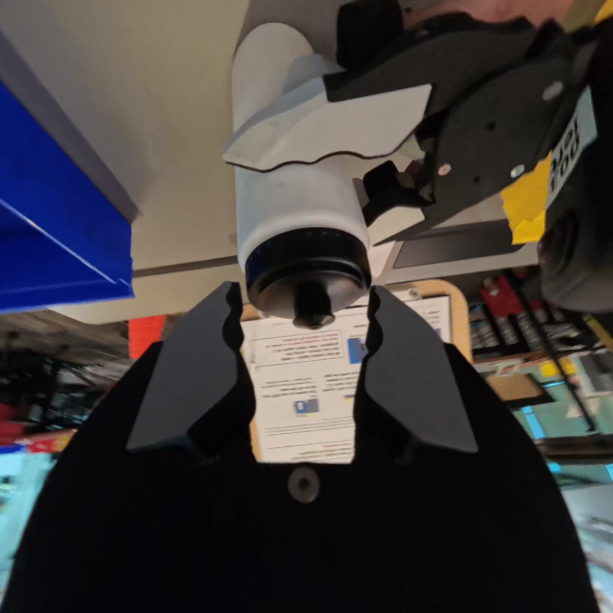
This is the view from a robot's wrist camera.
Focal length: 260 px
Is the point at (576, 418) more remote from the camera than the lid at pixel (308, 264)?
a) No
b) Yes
b) Yes
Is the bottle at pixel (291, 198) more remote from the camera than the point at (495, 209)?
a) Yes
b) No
b) No
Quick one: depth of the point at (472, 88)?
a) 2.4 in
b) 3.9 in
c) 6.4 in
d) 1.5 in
b) 3.9 in
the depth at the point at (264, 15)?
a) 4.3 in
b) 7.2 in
b) 7.2 in
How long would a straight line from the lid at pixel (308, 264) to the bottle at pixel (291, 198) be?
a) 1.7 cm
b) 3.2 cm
b) 3.2 cm
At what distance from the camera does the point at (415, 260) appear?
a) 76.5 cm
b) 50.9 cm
b) 50.9 cm
